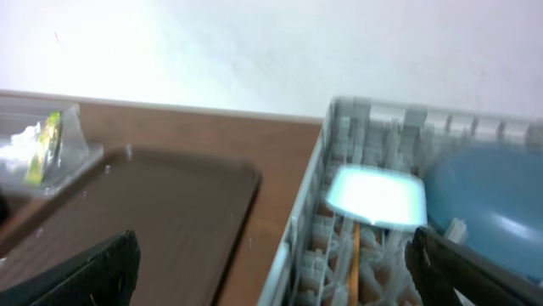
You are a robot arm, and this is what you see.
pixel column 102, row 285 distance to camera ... 0.08 metres
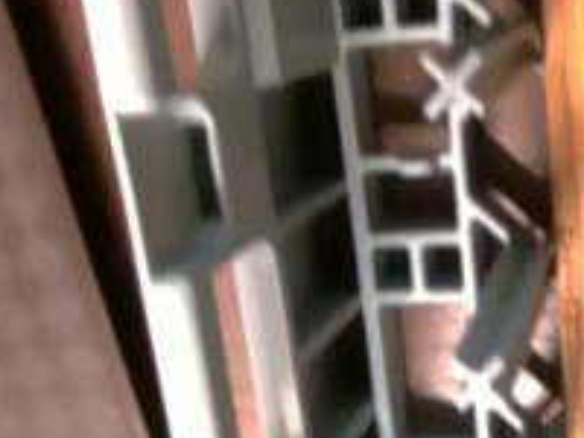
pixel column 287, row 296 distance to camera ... 0.21 metres
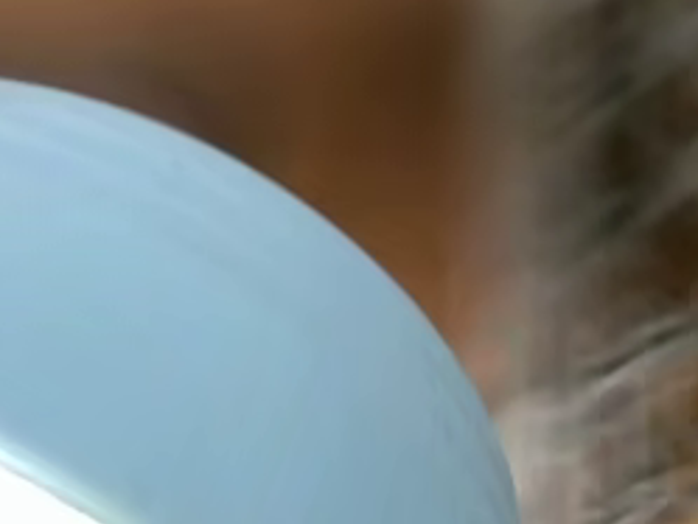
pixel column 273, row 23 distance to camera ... 0.38 metres
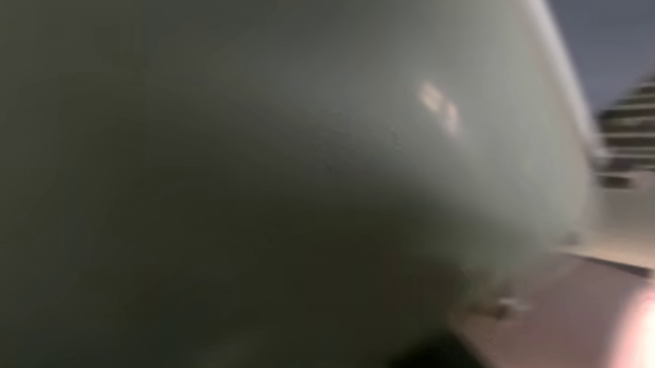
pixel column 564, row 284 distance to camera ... 0.21 metres
